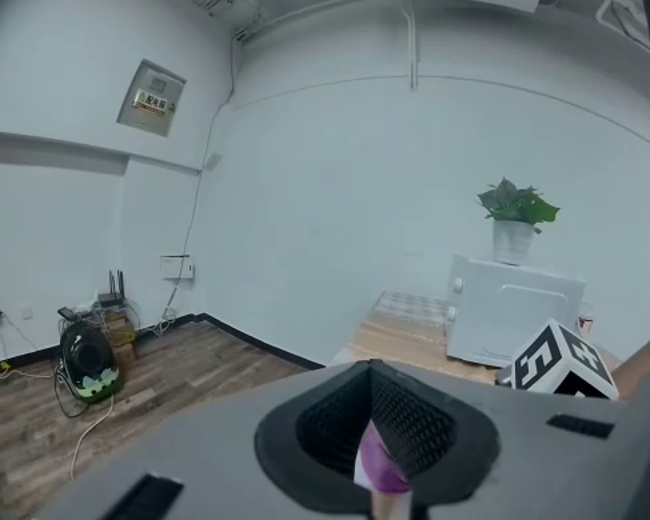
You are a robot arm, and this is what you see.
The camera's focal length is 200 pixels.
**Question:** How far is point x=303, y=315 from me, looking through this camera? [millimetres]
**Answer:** 1417 millimetres

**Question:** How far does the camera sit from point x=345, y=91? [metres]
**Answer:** 1.172 metres

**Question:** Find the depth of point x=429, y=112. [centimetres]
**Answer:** 94.8 centimetres

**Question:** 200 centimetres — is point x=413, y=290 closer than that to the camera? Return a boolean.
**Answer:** true

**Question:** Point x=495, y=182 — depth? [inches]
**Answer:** 32.3 inches

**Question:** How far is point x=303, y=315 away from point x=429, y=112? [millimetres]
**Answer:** 1563 millimetres

